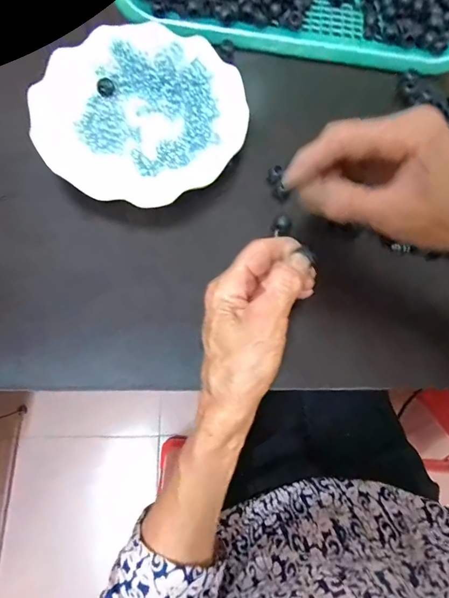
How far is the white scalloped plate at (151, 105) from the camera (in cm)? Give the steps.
Edges: (28, 115), (249, 115)
True size ≈ 19.9 cm
Apparent size = 249 - 28 = 221 px
Focal length ≈ 360 px
Depth = focal length * true size / apparent size = 360 * 19.9 / 221 = 32.4 cm
